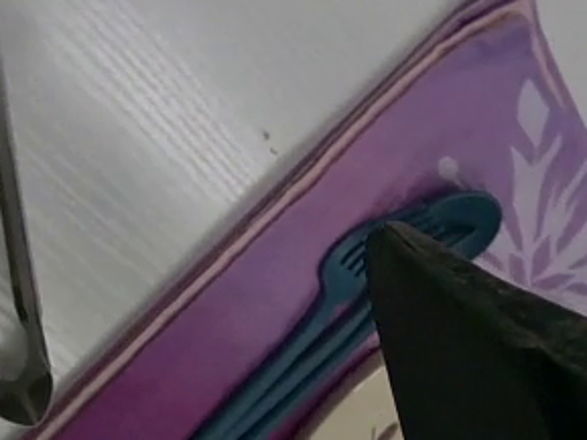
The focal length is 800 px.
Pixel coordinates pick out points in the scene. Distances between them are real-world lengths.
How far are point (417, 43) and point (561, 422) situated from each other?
0.724ft

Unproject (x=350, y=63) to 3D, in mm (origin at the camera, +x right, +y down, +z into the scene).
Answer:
(19, -54, 274)

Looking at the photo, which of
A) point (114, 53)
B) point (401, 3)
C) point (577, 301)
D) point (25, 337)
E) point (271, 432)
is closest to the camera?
point (114, 53)

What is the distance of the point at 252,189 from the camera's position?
0.897 ft

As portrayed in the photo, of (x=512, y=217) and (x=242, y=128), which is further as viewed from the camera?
(x=512, y=217)

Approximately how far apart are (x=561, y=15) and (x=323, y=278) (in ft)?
0.455

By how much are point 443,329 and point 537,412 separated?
0.028 metres

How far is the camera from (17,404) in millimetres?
253

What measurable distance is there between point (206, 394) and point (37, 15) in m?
0.149

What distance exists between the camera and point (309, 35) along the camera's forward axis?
0.857 ft

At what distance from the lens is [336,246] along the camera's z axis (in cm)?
29.6

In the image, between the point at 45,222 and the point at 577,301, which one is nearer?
the point at 45,222

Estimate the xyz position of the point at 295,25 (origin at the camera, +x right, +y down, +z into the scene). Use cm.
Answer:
(0.0, -6.3, 25.7)

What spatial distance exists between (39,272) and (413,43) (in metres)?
0.151

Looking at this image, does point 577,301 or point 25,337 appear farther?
point 577,301

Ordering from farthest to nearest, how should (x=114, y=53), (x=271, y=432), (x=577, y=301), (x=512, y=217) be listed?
1. (x=577, y=301)
2. (x=512, y=217)
3. (x=271, y=432)
4. (x=114, y=53)

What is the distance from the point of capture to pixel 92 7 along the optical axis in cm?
21.8

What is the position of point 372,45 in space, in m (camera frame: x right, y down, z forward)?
(0.027, -0.061, 0.277)

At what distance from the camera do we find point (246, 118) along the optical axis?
26.1 cm

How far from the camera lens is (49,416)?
26.2 cm

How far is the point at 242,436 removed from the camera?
30.6 centimetres

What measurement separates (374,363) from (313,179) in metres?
0.088

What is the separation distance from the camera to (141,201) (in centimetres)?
25.2
